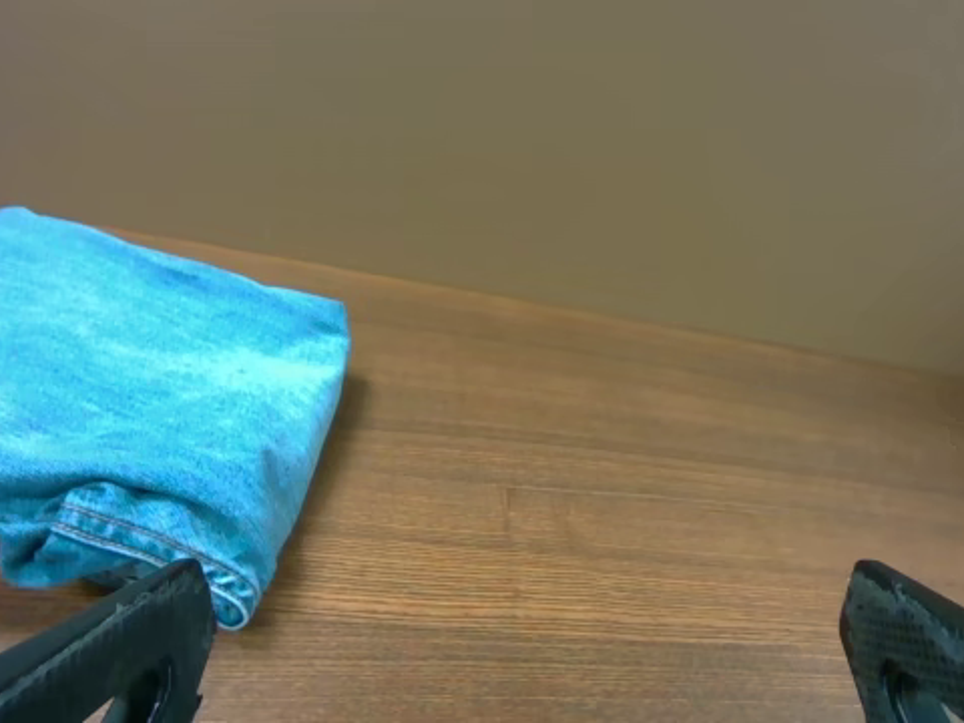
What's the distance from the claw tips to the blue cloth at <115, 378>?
About 295 millimeters straight-line.
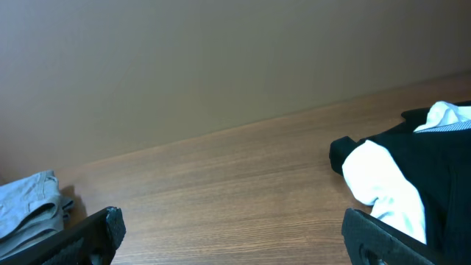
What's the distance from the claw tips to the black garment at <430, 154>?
About 337 millimeters straight-line.
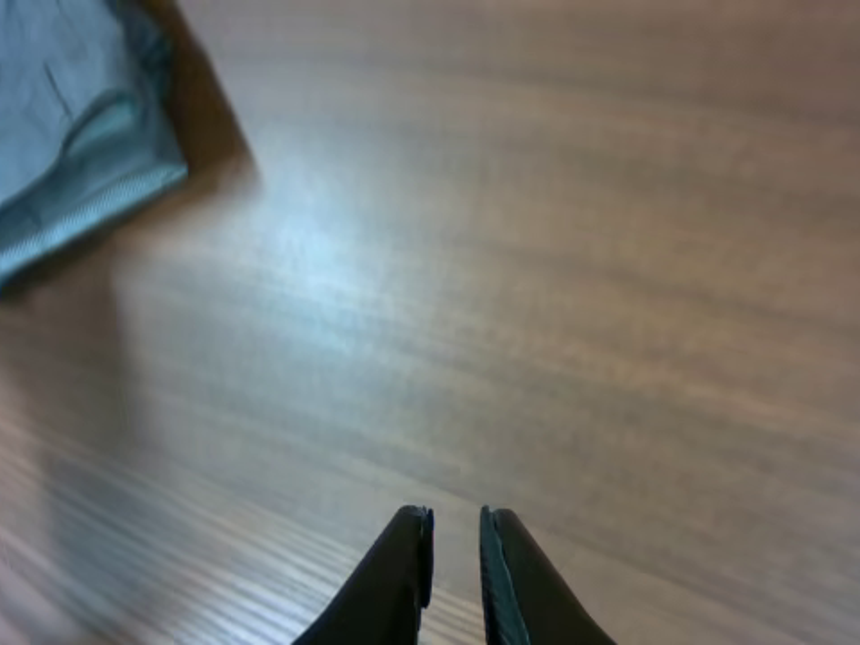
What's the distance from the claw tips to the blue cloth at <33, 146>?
About 381 millimeters straight-line.
